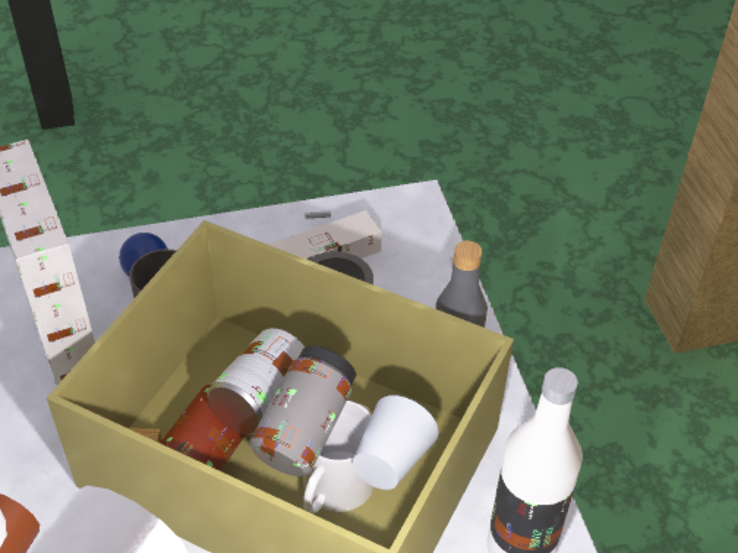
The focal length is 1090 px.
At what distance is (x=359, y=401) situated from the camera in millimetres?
1334

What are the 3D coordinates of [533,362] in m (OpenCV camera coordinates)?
(0.385, 0.200, 2.547)

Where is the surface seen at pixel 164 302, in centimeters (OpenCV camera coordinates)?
(-23.9, 3.0, 127.3)

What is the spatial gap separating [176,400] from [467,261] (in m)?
0.409

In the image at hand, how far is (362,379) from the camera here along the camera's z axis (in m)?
1.357

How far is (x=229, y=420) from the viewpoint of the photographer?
1207 mm

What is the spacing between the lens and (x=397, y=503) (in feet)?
4.057

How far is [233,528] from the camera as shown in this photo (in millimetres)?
1124

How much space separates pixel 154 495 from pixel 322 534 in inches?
8.77

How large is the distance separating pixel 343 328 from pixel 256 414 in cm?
18.4

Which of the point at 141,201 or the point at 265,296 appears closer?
the point at 265,296

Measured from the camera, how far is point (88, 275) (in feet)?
4.836

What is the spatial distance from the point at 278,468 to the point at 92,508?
2.022 feet

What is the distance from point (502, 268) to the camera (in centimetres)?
275.1

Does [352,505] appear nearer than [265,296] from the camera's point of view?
Yes

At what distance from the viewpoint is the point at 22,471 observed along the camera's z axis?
126.0cm

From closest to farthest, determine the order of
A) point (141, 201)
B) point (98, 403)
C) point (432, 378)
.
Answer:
point (98, 403), point (432, 378), point (141, 201)
